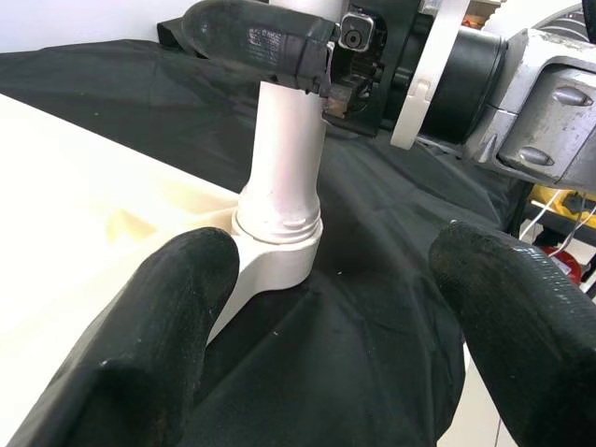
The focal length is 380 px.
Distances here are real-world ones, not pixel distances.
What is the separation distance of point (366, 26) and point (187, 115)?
324mm

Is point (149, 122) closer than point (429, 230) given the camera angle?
No

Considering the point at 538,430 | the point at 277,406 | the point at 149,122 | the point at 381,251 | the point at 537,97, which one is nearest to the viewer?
the point at 538,430

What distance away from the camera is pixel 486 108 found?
139 mm

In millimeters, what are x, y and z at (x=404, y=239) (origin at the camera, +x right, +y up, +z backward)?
(75, -12, -270)

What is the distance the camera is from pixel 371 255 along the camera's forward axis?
0.251 m

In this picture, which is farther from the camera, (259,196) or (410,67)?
(259,196)

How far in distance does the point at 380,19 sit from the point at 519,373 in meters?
0.112

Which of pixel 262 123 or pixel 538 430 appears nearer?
pixel 538 430

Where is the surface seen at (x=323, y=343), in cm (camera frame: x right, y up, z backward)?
(1.3, -6.1, -19.3)

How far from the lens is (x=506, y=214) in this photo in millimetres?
338

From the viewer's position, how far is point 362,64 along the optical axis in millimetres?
134

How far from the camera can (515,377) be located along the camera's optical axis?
6.5 centimetres

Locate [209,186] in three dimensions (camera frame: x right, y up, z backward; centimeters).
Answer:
(-5.5, 2.3, -24.0)

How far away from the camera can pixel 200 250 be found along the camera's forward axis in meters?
0.084

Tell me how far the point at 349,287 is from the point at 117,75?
0.411 metres

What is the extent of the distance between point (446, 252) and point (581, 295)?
1.25 inches

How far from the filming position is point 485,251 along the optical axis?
0.253 feet

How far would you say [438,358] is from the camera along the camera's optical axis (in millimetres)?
198

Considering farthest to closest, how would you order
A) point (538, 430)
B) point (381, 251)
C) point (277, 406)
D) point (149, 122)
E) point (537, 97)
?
point (149, 122) > point (381, 251) > point (277, 406) > point (537, 97) > point (538, 430)

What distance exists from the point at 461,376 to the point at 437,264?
0.454ft

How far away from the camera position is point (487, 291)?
0.074m

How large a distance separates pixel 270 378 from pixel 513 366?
0.420 ft
